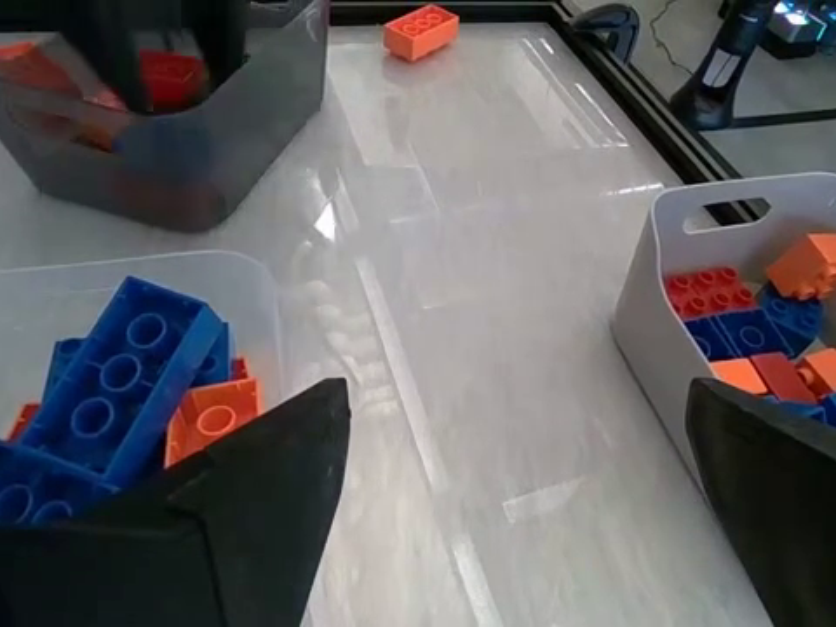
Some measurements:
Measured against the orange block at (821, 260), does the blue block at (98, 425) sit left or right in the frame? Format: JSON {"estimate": "left"}
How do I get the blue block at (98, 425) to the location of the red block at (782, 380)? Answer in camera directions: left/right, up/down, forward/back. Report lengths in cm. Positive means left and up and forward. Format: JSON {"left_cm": -27.5, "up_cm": 0.5, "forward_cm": 8.5}
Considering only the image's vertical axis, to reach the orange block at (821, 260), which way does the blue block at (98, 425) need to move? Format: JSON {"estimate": "up"}
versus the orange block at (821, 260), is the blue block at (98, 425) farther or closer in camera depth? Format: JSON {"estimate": "closer"}
